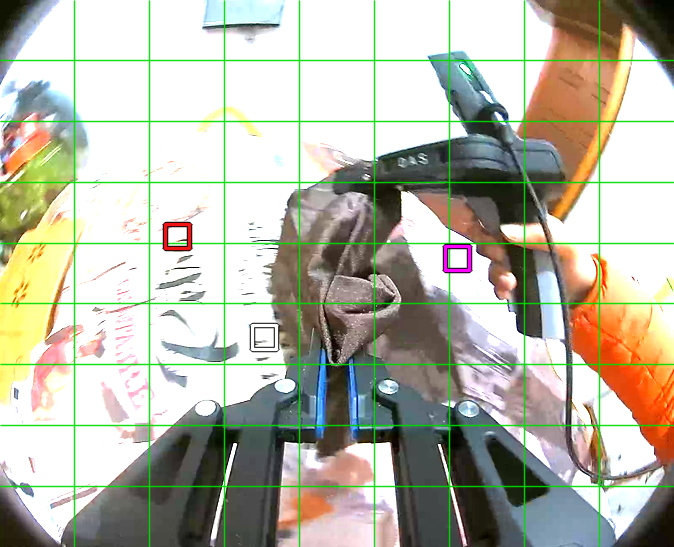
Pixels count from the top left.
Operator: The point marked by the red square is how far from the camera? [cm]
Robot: 39.2
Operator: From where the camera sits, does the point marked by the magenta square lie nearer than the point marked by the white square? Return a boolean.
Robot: False
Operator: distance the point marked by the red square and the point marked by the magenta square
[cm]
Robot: 46.6
